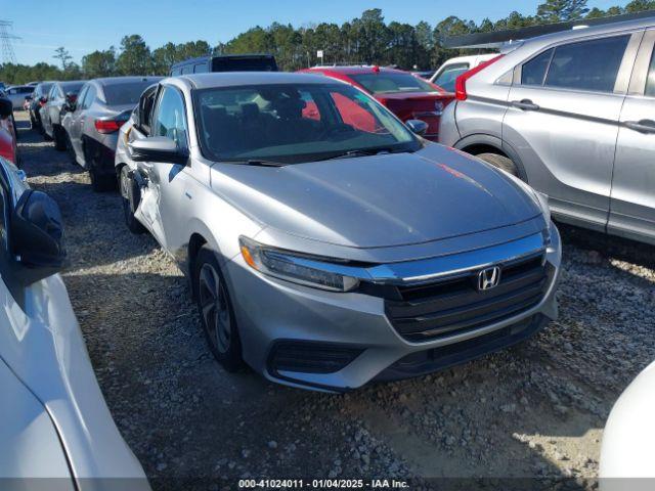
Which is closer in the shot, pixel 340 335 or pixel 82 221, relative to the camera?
pixel 340 335

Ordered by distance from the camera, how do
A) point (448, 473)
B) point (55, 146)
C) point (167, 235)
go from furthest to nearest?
point (55, 146) → point (167, 235) → point (448, 473)

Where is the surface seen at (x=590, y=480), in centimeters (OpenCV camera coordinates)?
(110, 98, 224)

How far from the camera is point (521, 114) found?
4535 millimetres

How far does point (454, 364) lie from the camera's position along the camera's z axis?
2.46 meters

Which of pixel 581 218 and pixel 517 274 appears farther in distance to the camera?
pixel 581 218

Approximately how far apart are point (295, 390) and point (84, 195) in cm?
589

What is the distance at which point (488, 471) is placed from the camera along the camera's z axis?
7.59ft

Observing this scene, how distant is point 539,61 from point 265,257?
3408 millimetres

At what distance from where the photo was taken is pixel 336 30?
7475cm

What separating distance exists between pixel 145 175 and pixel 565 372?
3360 millimetres

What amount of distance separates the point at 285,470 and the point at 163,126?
113 inches

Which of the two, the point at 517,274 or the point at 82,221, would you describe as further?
the point at 82,221

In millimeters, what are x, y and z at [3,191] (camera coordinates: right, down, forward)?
(-1321, -219, 2188)

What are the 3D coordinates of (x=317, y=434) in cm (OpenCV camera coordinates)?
(-5, 90, 257)

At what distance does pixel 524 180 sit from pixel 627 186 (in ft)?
2.86

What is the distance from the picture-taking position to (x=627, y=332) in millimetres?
3332

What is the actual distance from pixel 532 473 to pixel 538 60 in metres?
3.56

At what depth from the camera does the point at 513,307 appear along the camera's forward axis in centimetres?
258

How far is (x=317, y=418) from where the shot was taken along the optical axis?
2.67 m

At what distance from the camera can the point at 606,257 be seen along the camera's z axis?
449 cm

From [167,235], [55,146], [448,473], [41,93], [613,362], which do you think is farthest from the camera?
[41,93]

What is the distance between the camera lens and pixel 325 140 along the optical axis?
3562mm
